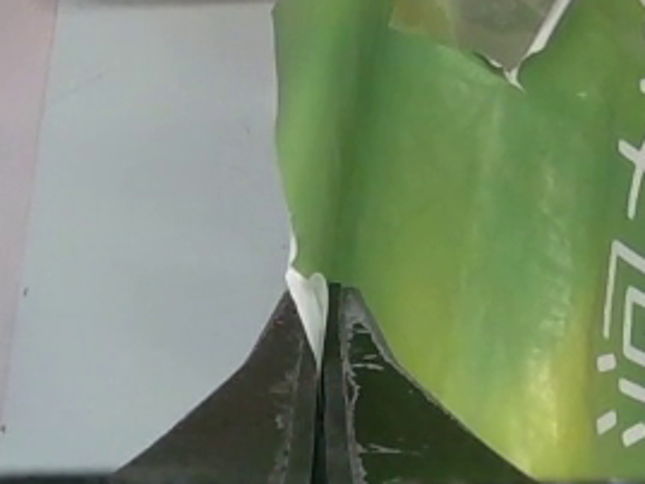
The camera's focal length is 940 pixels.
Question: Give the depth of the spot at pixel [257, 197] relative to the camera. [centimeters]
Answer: 52.4cm

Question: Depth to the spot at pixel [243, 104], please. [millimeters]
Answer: 534mm

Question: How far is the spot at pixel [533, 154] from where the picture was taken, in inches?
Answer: 7.5in

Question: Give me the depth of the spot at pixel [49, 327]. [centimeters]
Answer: 63.0cm

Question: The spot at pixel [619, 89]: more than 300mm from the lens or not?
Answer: no

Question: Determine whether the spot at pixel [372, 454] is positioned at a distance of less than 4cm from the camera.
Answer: no

